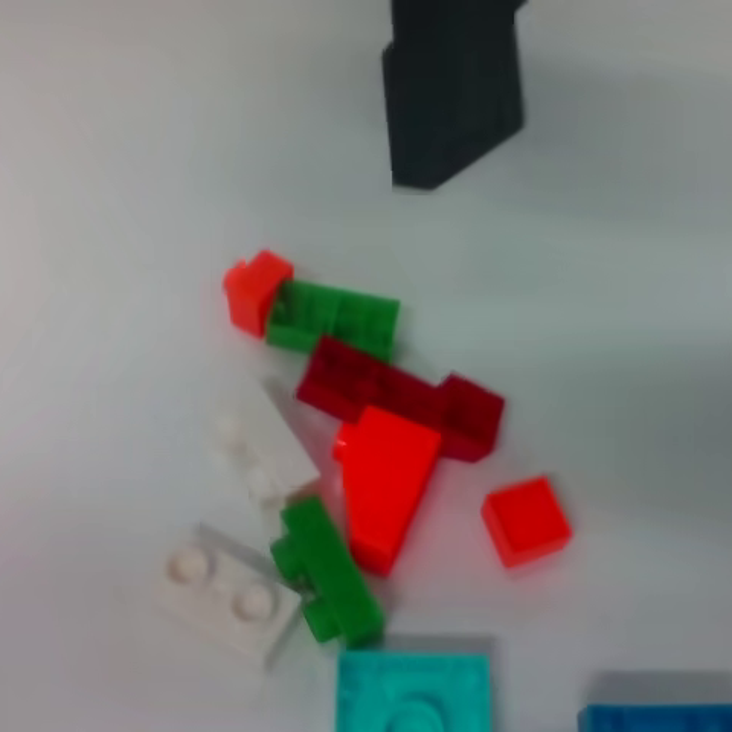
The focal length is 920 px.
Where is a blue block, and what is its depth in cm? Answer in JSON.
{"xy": [391, 693], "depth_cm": 19.1}
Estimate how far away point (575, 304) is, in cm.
26.0
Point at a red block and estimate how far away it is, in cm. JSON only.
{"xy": [523, 517], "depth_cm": 21.3}
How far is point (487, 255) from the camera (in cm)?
26.5
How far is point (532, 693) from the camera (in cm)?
20.5
